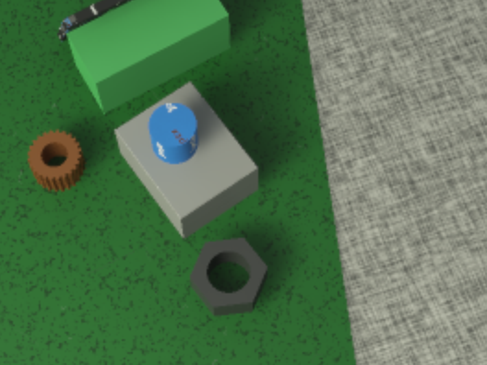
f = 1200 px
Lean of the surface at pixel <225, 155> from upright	90°
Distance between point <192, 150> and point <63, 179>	8.3 centimetres
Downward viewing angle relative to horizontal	69°
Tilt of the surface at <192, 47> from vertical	0°
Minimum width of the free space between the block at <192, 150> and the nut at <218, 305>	1.5 centimetres
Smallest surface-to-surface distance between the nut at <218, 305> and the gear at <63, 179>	8.9 centimetres
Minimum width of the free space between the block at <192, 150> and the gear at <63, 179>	2.2 centimetres
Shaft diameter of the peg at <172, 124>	2.7 centimetres
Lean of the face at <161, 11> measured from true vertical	90°
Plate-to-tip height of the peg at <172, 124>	2.5 centimetres
